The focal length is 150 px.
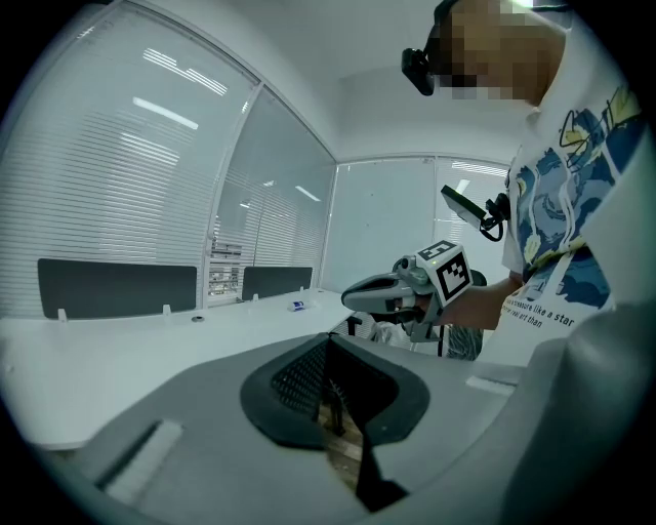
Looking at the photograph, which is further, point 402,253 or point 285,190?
point 402,253

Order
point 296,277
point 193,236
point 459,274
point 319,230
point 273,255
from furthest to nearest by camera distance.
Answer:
point 319,230
point 296,277
point 273,255
point 193,236
point 459,274

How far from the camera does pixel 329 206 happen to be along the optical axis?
5.708ft

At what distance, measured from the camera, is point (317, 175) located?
57.40 inches

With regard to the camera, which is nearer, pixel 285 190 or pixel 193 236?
pixel 193 236

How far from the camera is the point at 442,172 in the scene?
3.929 ft

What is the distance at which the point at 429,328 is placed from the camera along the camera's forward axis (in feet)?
0.714

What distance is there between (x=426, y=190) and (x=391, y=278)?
1.521 m

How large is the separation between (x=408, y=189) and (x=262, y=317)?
1.651 metres

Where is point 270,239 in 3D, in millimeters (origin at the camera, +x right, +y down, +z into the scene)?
(-424, -150, 1095)

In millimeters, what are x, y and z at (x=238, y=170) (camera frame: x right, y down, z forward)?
(-541, -541, 786)

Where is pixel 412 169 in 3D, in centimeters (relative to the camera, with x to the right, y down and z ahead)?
(86.8, -92.4, 133.6)

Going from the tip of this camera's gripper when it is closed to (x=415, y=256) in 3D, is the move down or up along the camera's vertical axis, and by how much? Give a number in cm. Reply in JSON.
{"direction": "up", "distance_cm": 5.8}

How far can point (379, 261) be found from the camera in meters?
1.482

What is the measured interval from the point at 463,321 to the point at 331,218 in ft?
5.410

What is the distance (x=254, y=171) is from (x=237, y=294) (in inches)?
32.03

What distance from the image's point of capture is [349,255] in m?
1.638

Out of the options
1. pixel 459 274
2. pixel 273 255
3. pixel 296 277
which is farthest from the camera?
pixel 296 277

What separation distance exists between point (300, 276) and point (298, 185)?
82.5cm

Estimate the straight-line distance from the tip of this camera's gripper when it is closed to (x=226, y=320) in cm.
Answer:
80.2

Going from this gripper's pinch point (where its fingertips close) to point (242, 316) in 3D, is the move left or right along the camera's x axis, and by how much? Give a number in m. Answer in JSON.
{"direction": "left", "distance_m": 0.470}

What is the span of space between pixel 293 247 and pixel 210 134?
1.002 m

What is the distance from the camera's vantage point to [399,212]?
1.402 meters

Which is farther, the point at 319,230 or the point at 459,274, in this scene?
the point at 319,230

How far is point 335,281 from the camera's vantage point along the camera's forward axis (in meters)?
1.700

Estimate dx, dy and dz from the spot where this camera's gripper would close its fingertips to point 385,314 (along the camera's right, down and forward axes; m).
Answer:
(0.087, 0.036, 0.126)

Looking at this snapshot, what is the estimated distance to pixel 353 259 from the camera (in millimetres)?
1612
